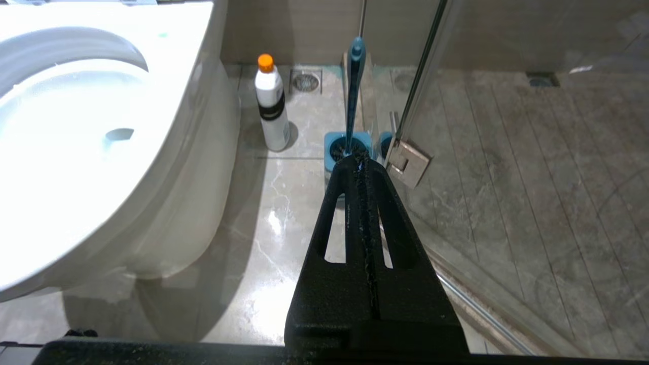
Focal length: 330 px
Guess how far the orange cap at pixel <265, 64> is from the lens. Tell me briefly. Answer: I'd estimate 64.1 cm.
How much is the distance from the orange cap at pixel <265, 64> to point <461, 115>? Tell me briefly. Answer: My estimate is 40.8 cm.
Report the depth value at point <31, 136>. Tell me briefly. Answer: Point <31, 136> sits about 52.2 cm away.
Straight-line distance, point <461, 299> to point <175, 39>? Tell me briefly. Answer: Looks like 66.9 cm.
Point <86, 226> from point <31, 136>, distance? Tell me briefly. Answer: Best guess: 32.3 cm.
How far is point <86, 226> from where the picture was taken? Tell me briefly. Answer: Point <86, 226> sits about 33.2 cm away.
